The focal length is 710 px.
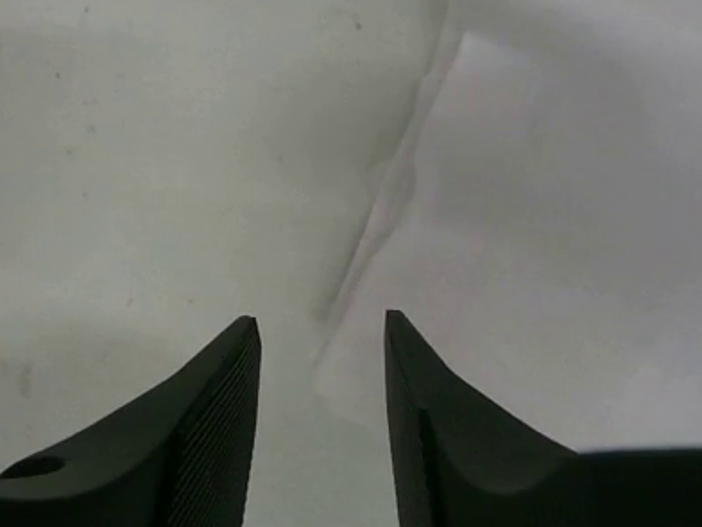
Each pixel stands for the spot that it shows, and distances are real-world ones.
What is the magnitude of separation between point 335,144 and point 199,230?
0.06m

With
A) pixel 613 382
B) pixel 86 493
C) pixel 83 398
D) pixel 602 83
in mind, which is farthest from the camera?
pixel 83 398

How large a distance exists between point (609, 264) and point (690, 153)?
0.120 feet

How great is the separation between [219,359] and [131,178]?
0.480 feet

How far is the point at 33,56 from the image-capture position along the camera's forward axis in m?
0.26

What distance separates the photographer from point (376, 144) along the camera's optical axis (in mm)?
216

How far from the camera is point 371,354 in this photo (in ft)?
0.78

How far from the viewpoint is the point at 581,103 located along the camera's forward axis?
189 millimetres

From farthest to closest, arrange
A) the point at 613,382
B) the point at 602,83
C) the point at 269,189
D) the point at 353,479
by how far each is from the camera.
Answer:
the point at 353,479
the point at 269,189
the point at 613,382
the point at 602,83

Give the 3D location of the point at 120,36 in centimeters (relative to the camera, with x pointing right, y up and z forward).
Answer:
(-8.1, 8.0, 24.4)

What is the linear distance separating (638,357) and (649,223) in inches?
1.55

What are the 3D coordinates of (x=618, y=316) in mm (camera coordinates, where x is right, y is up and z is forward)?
(76, -15, 201)

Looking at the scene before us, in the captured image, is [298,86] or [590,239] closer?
[590,239]

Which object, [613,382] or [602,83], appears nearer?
[602,83]

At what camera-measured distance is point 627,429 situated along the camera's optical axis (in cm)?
20.9

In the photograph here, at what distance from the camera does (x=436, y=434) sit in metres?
0.09

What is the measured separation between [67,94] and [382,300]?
0.467ft

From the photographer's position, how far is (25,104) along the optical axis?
0.888ft

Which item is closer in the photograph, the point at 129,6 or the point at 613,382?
the point at 613,382

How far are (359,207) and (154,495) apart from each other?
5.80 inches

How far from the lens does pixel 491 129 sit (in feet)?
0.66

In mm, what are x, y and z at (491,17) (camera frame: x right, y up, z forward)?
(39, 68, 192)

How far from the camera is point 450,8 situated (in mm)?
195
